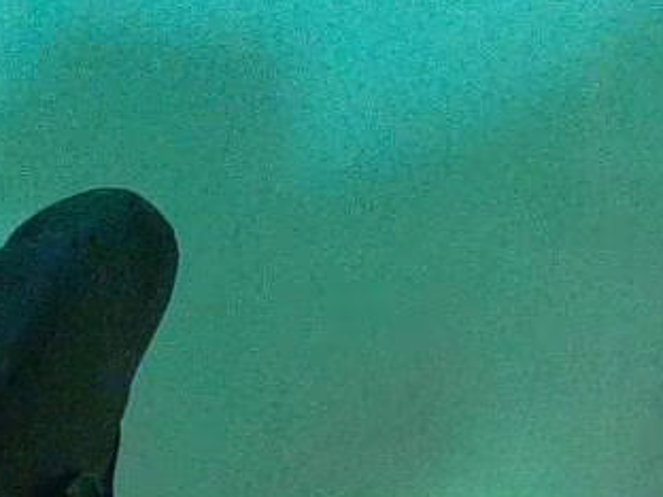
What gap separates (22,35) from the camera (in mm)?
143

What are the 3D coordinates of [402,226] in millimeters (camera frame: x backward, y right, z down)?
(-182, 15, -5)

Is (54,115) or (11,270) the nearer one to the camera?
(11,270)

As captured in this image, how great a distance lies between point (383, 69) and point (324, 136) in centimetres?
1.7

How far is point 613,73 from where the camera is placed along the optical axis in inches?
6.83

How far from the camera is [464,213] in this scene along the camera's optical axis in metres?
0.183

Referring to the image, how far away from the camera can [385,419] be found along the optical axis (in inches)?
8.30

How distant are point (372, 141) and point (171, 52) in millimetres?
43

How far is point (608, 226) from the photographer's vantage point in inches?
7.62

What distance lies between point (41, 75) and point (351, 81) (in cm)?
5.5

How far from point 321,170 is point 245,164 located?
1.5 centimetres

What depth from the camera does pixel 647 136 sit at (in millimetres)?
183

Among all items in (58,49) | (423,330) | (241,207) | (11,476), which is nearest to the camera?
(11,476)

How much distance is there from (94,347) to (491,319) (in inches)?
5.23

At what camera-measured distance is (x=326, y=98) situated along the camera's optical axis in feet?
0.532

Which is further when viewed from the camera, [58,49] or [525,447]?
[525,447]

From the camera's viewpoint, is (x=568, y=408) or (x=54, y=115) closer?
(x=54, y=115)

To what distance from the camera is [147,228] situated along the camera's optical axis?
99 mm

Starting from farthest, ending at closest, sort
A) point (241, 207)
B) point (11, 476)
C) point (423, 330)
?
point (423, 330), point (241, 207), point (11, 476)

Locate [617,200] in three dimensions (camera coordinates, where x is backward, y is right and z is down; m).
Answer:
(-0.190, 0.064, -0.011)

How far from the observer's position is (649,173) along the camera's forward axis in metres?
0.188

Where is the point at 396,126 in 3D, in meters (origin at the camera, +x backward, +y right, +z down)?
(-0.169, 0.013, -0.024)

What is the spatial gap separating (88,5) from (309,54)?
3.9 centimetres
